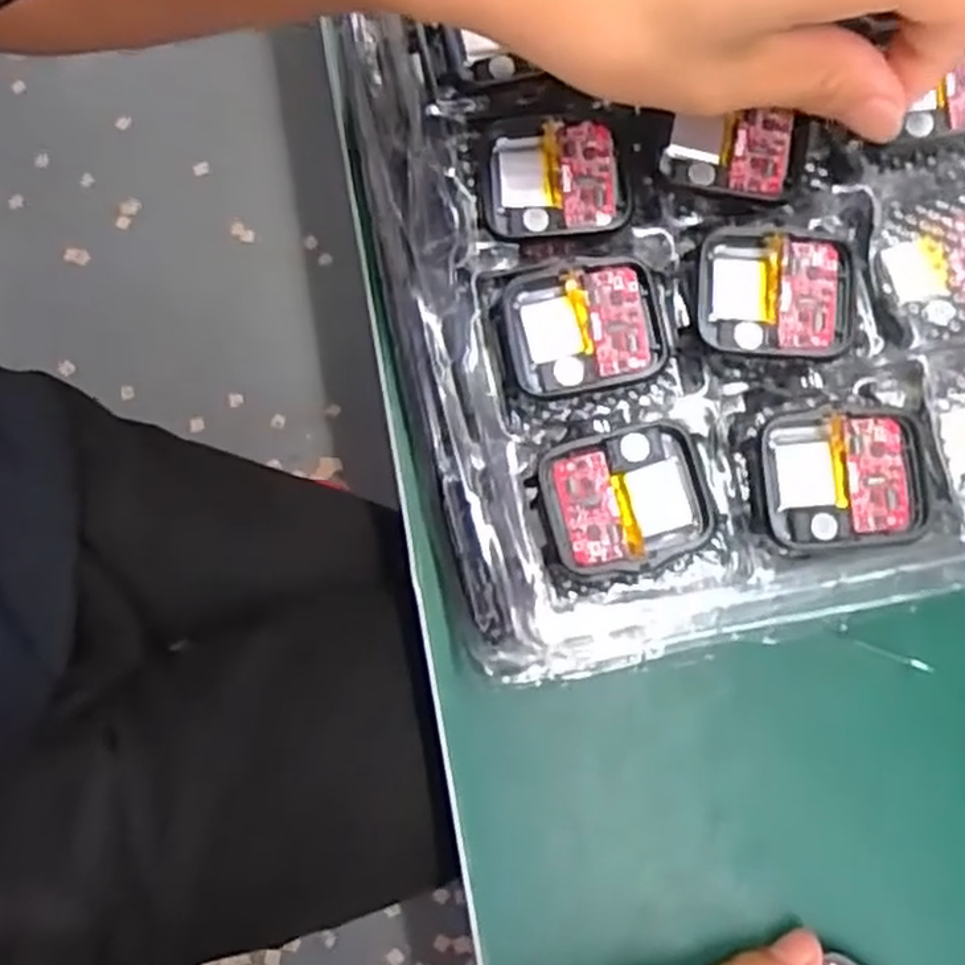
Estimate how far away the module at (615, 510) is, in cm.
24.4
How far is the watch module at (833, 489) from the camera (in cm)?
24.1
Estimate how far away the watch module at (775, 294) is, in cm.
25.1
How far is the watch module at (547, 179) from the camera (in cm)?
26.3
